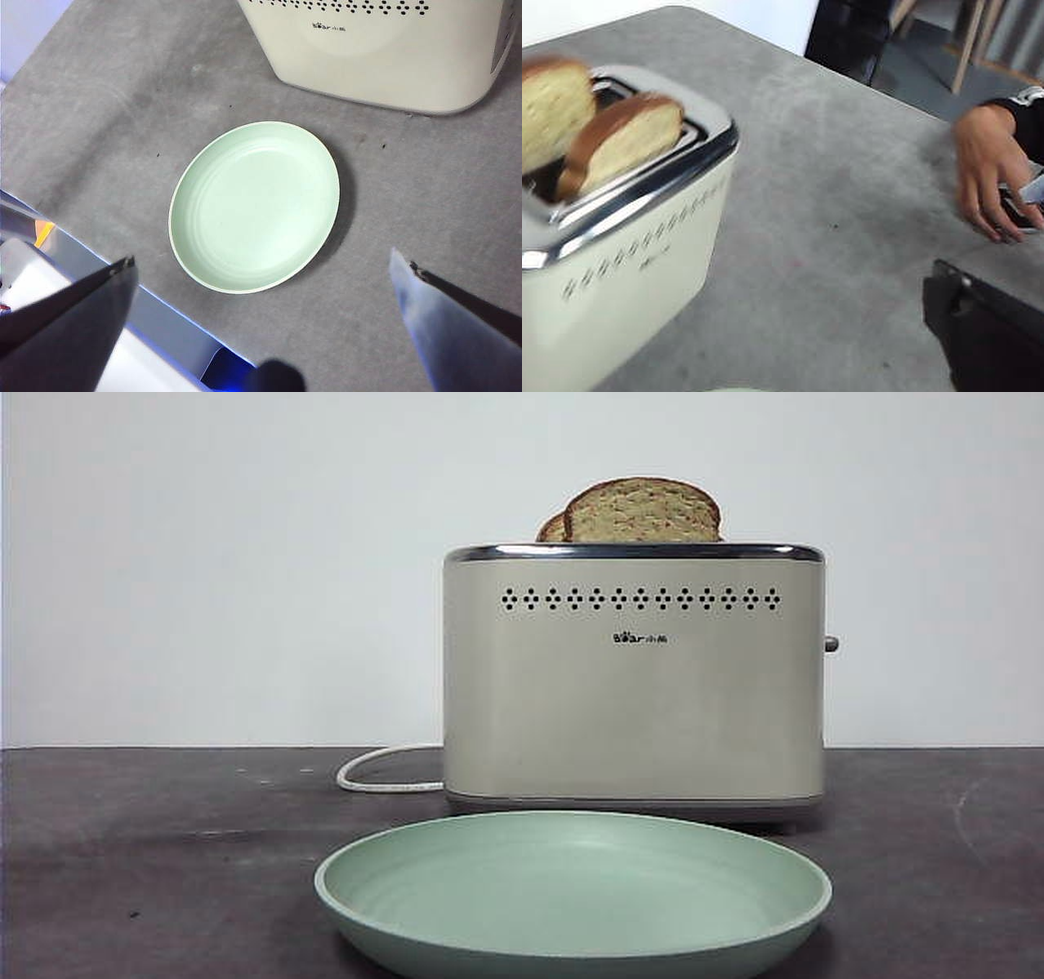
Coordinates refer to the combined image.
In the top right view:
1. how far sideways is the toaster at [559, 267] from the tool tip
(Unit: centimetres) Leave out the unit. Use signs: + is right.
-8.9
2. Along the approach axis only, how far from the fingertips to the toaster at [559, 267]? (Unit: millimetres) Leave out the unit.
204
